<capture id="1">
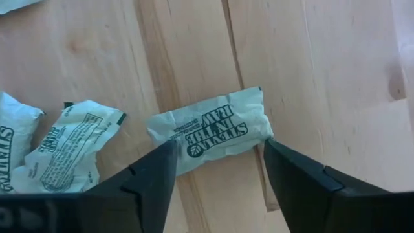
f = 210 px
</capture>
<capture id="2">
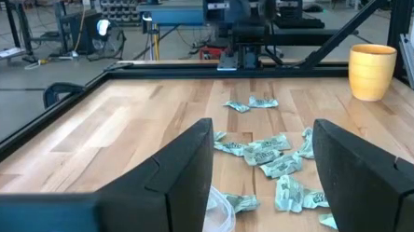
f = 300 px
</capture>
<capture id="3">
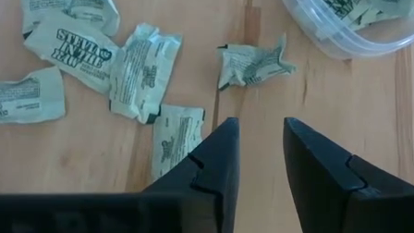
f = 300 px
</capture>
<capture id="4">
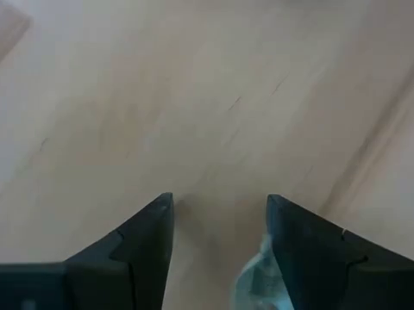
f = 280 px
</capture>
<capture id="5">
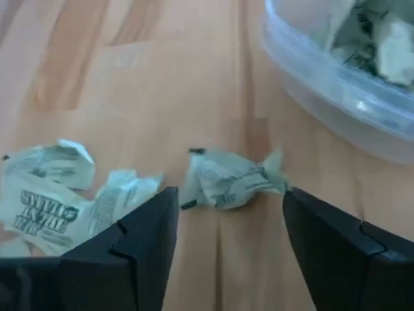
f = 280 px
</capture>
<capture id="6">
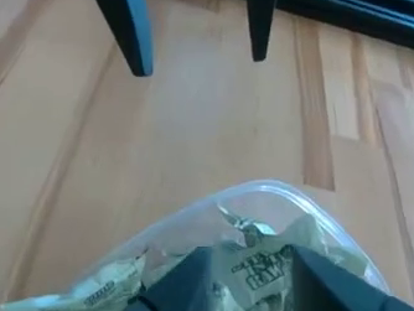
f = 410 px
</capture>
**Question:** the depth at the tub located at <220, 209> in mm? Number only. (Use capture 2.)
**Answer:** 281

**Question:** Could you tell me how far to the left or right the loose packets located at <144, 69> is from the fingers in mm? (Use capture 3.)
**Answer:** left by 64

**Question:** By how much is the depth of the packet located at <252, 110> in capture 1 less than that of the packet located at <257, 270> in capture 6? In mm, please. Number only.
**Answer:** 58

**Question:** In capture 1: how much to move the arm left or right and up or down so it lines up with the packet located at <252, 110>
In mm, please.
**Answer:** right by 12, then up by 22

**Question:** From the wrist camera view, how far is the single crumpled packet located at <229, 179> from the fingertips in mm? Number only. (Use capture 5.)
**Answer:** 9

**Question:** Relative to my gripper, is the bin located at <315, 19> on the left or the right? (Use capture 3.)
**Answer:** right

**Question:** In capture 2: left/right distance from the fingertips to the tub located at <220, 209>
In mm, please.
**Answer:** left by 26

